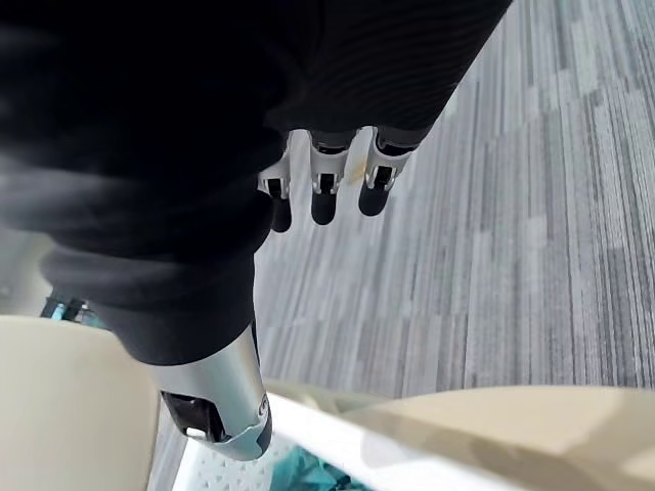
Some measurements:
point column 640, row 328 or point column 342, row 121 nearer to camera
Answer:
Point column 342, row 121
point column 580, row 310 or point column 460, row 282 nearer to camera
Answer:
Point column 580, row 310
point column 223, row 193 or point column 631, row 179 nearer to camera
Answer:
Point column 223, row 193
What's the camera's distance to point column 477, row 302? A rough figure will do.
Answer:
Roughly 67 centimeters
